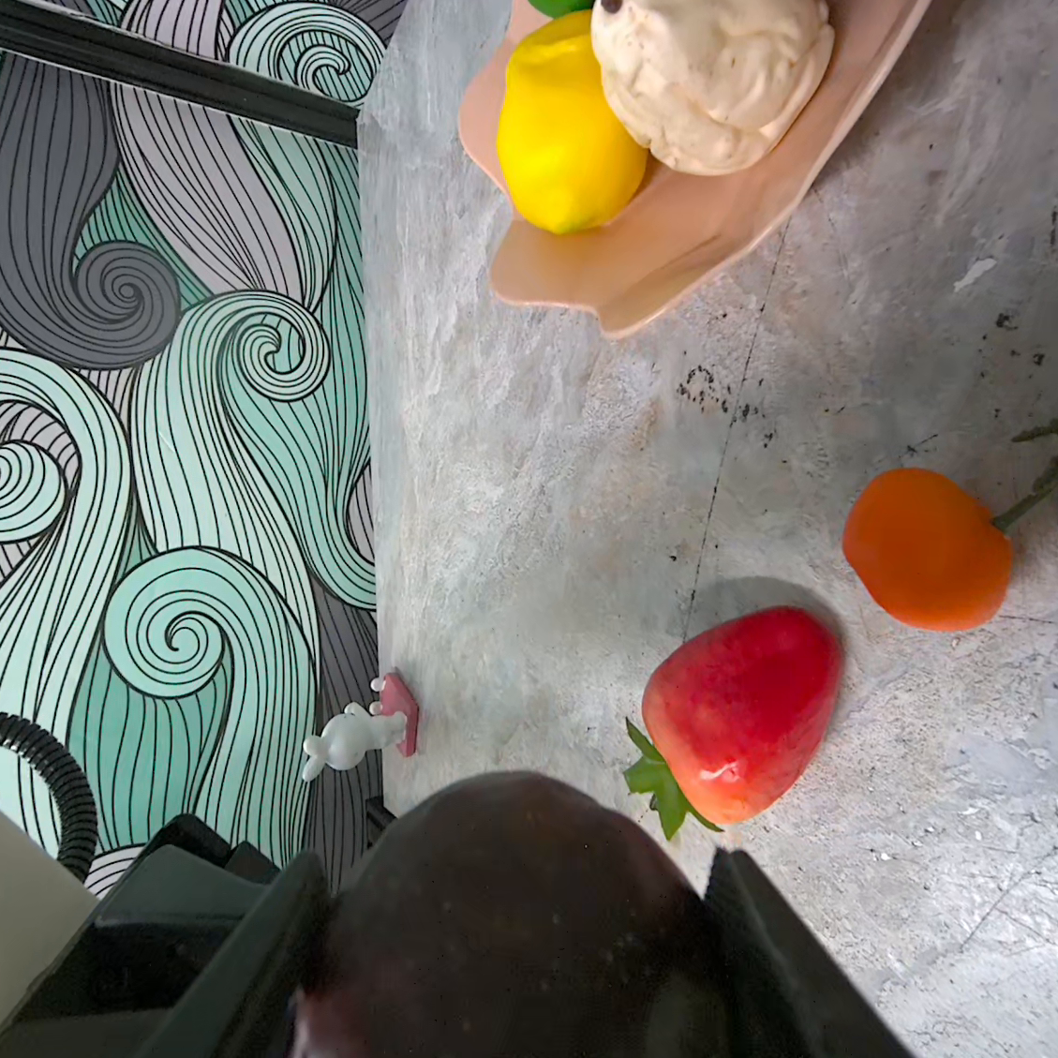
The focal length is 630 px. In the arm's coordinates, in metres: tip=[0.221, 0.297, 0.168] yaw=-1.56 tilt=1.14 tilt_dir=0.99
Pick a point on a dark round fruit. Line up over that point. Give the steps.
Dark round fruit: at (520, 965)
Going straight down, the gripper lands at: (1024, 738)
Gap right in the picture ≈ 0.019 m (measured in the arm's xy plane; from this camera angle, the point appears left of the landing spot)
Gap up in the picture ≈ 0.002 m
Picture right, in the arm's axes = (cos(yaw), sin(yaw)) = (cos(-1.56), sin(-1.56)) = (0.011, -1.000)
Picture up, in the arm's axes = (-sin(yaw), cos(yaw)) = (1.000, 0.011)
Move = gap right × picture right + gap up × picture up = 0.019 × (0.011, -1.000) + 0.002 × (1.000, 0.011) = (0.002, -0.019) m
Target = tip + move = (0.221, 0.297) + (0.002, -0.019) = (0.223, 0.278) m
Length of the move = √(0.002² + (-0.019)²) = 0.019 m
Lined up to begin with (within 0.02 m)? 0.019 < 0.02, so yes
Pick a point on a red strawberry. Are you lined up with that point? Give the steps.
Red strawberry: at (738, 700)
Going straight down, the gripper lands at: (1024, 738)
Gap right in the picture ≈ -0.064 m
Gap up in the picture ≈ 0.003 m
Picture right, in the arm's axes = (cos(yaw), sin(yaw)) = (cos(-1.56), sin(-1.56)) = (0.011, -1.000)
Picture up, in the arm's axes = (-sin(yaw), cos(yaw)) = (1.000, 0.011)
Move = gap right × picture right + gap up × picture up = -0.064 × (0.011, -1.000) + 0.003 × (1.000, 0.011) = (0.002, 0.064) m
Target = tip + move = (0.221, 0.297) + (0.002, 0.064) = (0.223, 0.361) m
Length of the move = √(0.002² + 0.064²) = 0.064 m
Lined up (within 0.02 m)? 0.064 ≥ 0.02, so no
